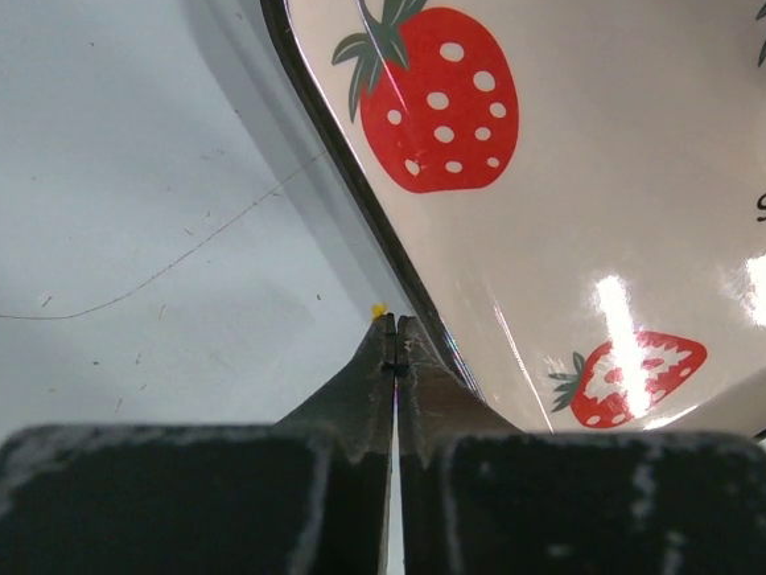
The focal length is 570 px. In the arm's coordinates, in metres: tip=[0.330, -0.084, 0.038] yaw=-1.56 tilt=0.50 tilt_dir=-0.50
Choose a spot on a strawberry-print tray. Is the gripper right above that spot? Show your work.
Strawberry-print tray: pixel (557, 89)
Going straight down, the gripper lands at: (374, 281)
Error right in the image ≈ 0.051 m
Error up in the image ≈ 0.056 m
Image right, in the arm's axes = (cos(yaw), sin(yaw)) = (cos(-1.56), sin(-1.56)) = (0.011, -1.000)
Image up, in the arm's axes = (-sin(yaw), cos(yaw)) = (1.000, 0.011)
Move = error right × image right + error up × image up = 0.051 × (0.011, -1.000) + 0.056 × (1.000, 0.011) = (0.057, -0.050) m
Target = tip + move = (0.330, -0.084) + (0.057, -0.050) = (0.387, -0.134) m
Distance to move = √(0.057² + (-0.050)²) = 0.076 m
Lined up (within 0.02 m)? 0.076 ≥ 0.02, so no
